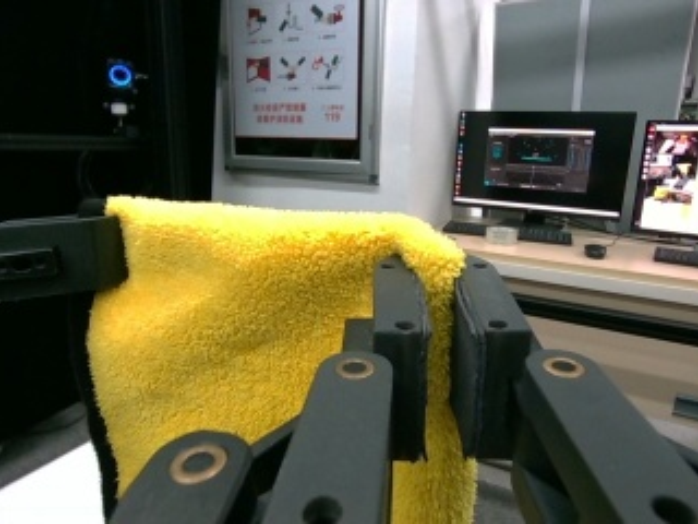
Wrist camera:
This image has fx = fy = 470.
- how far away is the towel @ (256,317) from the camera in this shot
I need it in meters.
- 0.139 meters
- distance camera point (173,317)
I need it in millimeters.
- 155 millimeters
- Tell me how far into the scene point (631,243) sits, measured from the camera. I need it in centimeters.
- 148.5 centimeters
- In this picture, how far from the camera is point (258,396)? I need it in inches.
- 5.6 inches
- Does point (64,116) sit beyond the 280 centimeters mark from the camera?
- no
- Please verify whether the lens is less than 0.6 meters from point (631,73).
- no
